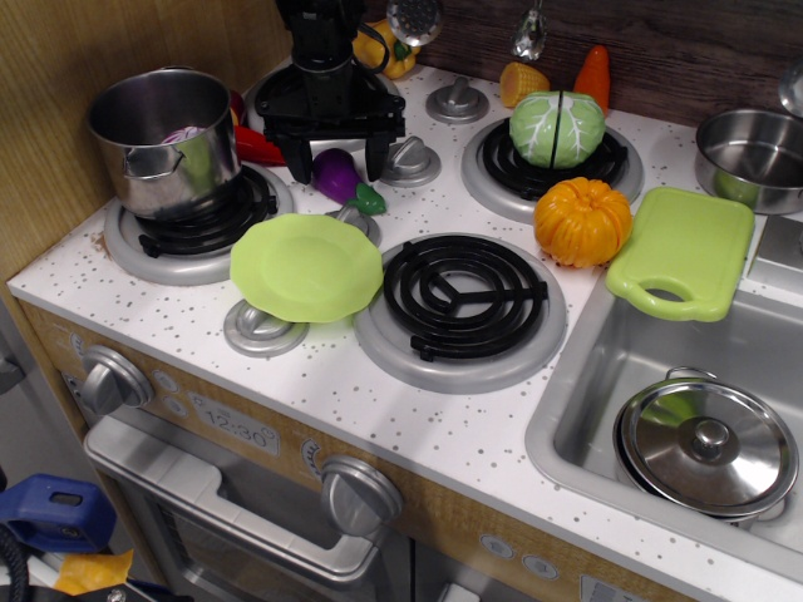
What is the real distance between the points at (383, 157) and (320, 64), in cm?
9.1
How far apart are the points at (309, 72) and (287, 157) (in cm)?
8.4
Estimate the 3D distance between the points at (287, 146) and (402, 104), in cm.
8.6
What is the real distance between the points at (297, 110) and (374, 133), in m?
0.055
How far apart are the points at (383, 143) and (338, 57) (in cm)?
7.9
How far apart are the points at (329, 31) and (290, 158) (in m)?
0.114
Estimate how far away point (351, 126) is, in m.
0.541
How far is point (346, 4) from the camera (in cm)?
44.4
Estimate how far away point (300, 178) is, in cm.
57.1
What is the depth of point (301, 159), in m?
0.552
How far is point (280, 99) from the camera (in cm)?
53.2
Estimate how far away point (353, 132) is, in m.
0.543
